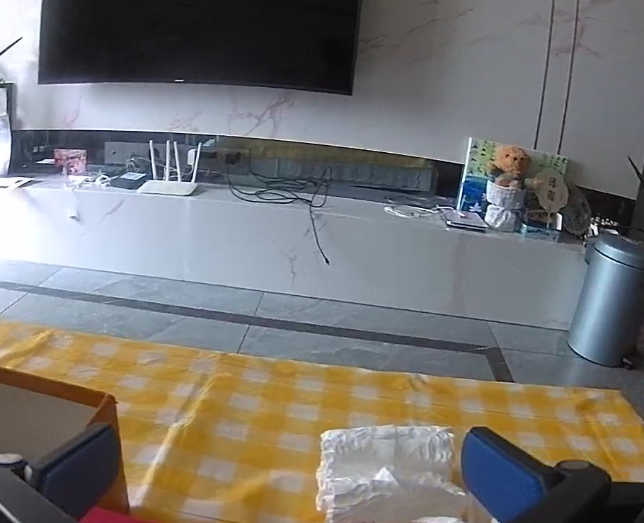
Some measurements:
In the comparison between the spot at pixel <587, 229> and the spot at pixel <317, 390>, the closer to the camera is the spot at pixel <317, 390>.
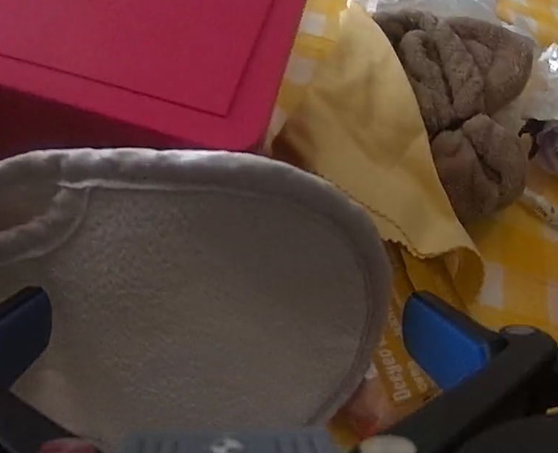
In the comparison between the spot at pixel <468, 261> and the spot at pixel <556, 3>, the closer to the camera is the spot at pixel <468, 261>.
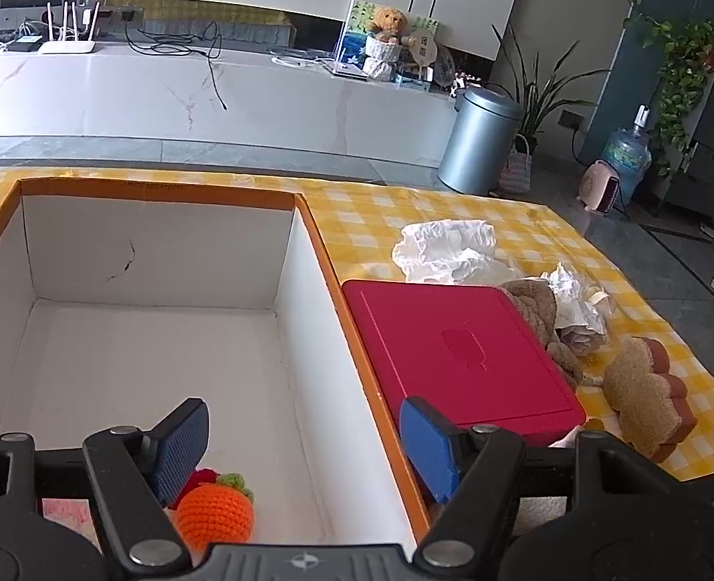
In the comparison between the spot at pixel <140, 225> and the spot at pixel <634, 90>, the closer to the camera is the spot at pixel <140, 225>.
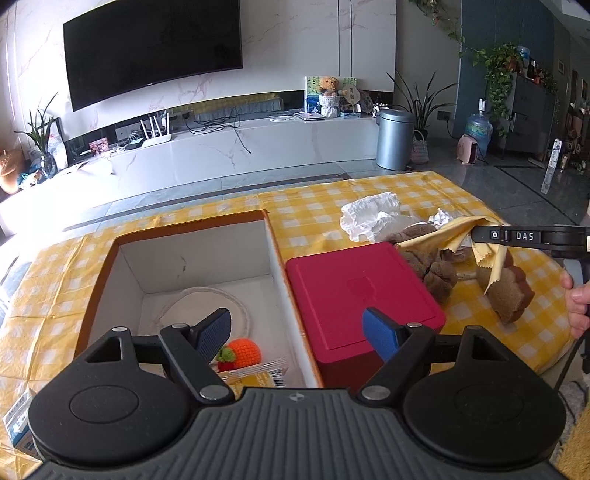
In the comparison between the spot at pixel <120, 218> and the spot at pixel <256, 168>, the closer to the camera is the spot at pixel <120, 218>.
